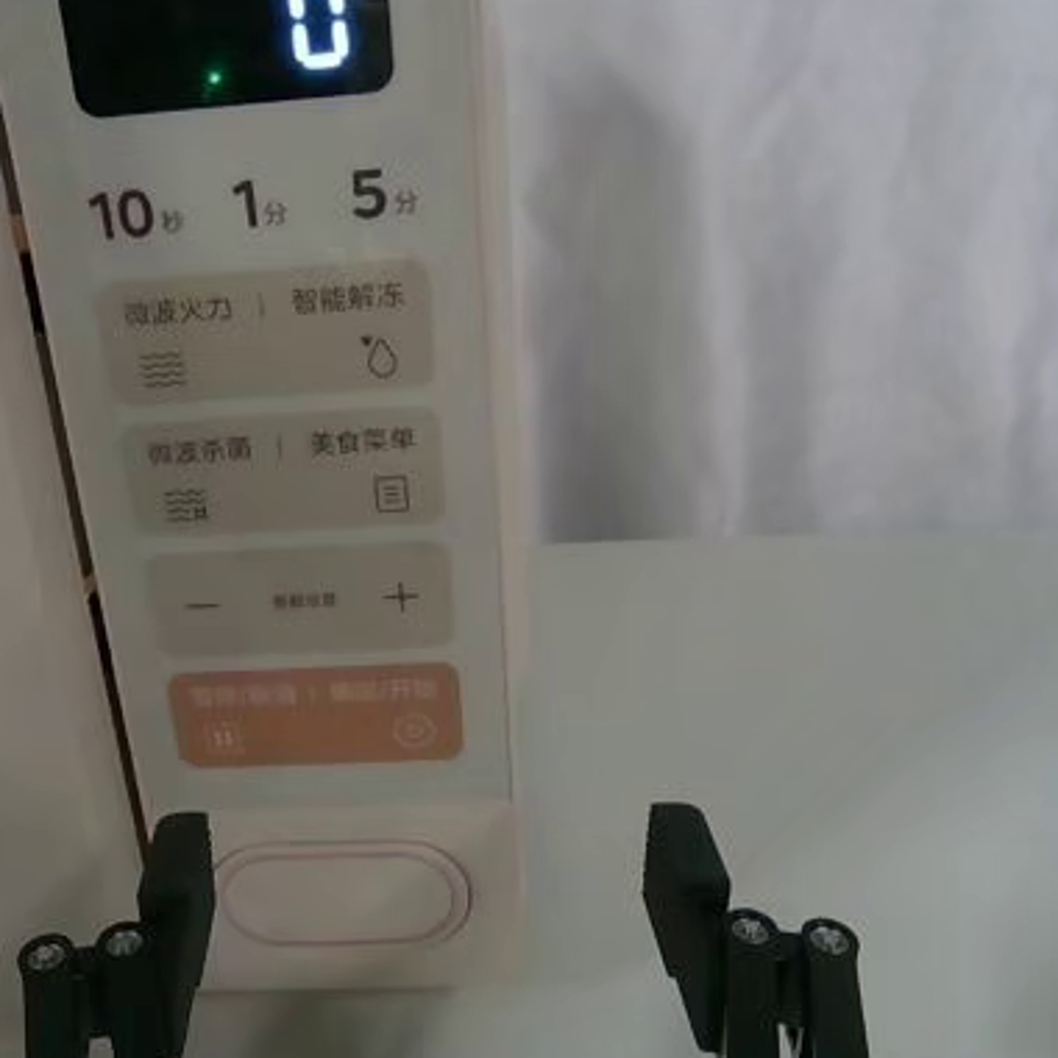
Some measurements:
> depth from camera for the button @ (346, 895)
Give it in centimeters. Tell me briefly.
The distance between the lens and the button @ (346, 895) is 23.9 cm.
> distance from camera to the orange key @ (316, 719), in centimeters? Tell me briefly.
The depth of the orange key @ (316, 719) is 22.2 cm.
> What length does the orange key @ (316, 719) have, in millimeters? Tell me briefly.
The actual length of the orange key @ (316, 719) is close to 59 mm.
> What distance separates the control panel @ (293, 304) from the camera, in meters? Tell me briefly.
The range from the camera to the control panel @ (293, 304) is 0.191 m.
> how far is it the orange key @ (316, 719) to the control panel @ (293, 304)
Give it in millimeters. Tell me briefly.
The distance of the orange key @ (316, 719) from the control panel @ (293, 304) is about 85 mm.
